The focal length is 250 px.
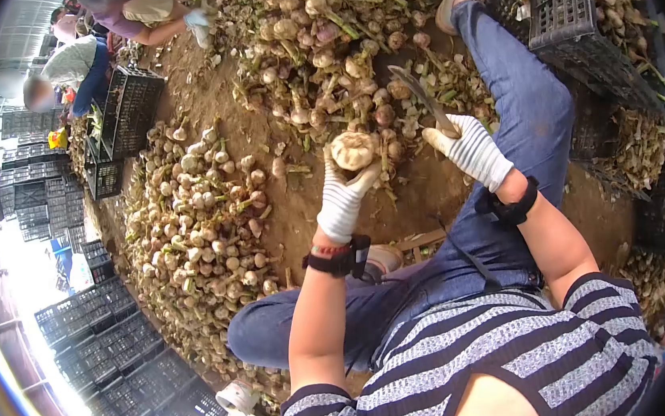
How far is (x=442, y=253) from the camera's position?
0.412m

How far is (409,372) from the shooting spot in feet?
0.683

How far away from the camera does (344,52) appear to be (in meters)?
0.572

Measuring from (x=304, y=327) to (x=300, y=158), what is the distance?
51.3 centimetres

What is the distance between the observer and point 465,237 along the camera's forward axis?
385 millimetres

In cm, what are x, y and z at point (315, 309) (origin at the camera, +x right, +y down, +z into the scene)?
(-2.4, 14.6, 33.0)

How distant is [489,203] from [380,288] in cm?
26.0

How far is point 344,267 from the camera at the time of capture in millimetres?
357

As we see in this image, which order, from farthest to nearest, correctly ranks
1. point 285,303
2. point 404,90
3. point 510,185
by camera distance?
1. point 404,90
2. point 285,303
3. point 510,185

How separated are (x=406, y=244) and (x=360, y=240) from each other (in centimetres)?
31.4

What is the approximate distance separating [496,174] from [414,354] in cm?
23.6

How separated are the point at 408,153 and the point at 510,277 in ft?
1.360

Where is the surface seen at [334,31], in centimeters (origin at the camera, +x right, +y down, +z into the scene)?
(0.4, -41.1, 46.5)

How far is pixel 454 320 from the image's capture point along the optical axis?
247 millimetres

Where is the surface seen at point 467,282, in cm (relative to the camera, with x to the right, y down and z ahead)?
(20.6, 11.7, 32.3)

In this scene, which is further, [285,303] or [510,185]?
[285,303]

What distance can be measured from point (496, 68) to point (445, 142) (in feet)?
0.842

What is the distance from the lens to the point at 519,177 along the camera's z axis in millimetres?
252

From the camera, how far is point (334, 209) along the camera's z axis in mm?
339

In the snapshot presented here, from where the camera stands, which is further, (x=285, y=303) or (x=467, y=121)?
(x=285, y=303)

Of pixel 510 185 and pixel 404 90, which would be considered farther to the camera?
pixel 404 90

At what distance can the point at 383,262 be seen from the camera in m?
0.607

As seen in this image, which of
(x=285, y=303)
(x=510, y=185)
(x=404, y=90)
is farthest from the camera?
(x=404, y=90)
